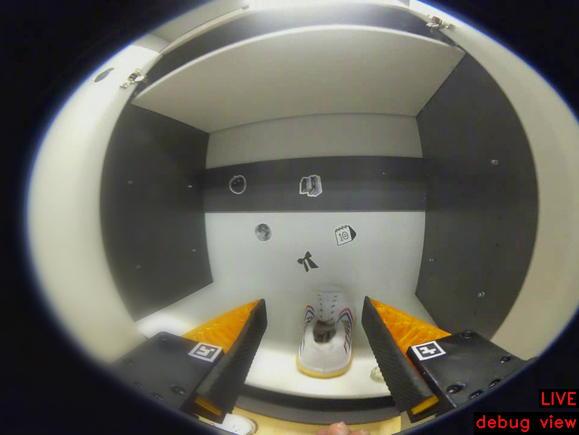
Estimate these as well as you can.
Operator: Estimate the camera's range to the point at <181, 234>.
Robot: 36.4 centimetres
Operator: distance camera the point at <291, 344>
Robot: 22.2 centimetres
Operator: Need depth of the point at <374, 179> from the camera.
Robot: 33.5 centimetres
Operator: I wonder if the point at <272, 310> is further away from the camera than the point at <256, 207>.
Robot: nope
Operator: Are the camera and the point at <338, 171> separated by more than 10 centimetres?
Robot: yep
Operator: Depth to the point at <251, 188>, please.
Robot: 40.4 centimetres
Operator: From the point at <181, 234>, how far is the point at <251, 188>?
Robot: 19.1 centimetres
